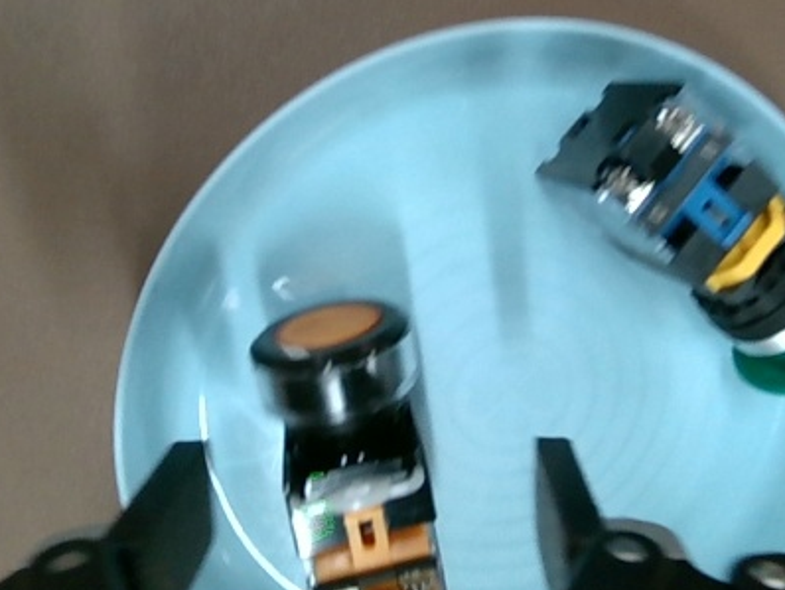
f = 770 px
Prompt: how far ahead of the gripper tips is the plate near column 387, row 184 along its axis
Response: 0.8 in.

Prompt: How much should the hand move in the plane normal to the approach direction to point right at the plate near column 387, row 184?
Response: 0.1 in right / 2.4 in up.

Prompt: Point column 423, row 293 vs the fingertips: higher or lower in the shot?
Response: Higher.

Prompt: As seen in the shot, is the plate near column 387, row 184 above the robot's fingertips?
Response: Yes.

